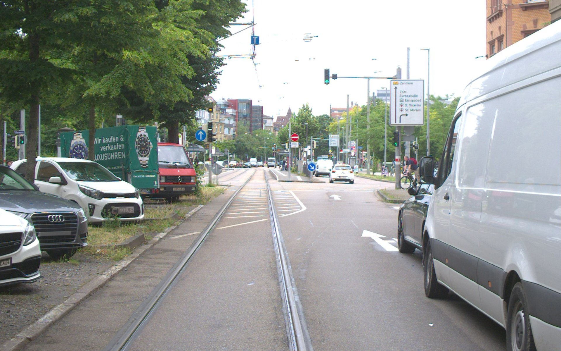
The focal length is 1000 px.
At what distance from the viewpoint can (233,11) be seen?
3105 cm

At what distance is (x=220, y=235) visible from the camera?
20.0m

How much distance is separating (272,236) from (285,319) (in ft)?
34.3

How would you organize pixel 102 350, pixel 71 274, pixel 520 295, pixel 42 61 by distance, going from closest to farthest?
pixel 520 295 → pixel 102 350 → pixel 71 274 → pixel 42 61

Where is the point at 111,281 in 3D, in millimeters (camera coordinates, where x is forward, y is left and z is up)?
(12116, 2024, -1318)

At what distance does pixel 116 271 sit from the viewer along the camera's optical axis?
13134 millimetres

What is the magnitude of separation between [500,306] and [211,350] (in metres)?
2.29

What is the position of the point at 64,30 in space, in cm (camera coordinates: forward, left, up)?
(1693, 362, 237)

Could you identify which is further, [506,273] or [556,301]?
[506,273]

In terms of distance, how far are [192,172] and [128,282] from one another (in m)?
19.3

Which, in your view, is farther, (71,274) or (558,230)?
(71,274)

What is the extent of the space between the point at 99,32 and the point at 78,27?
37.5 inches

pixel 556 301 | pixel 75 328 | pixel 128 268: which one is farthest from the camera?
pixel 128 268

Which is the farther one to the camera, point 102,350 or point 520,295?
point 102,350

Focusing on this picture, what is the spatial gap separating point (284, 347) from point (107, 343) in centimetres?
152

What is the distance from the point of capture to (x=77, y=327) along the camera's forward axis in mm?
9016

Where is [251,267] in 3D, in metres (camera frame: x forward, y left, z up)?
(14.21, 0.38, -1.34)

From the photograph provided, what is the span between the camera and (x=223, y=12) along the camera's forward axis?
30691 millimetres

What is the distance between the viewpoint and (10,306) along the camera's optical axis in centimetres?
989

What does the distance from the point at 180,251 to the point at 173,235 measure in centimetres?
313

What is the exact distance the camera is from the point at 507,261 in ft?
24.5

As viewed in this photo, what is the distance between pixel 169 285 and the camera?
12.3 metres

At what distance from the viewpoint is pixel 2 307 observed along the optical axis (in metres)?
9.76
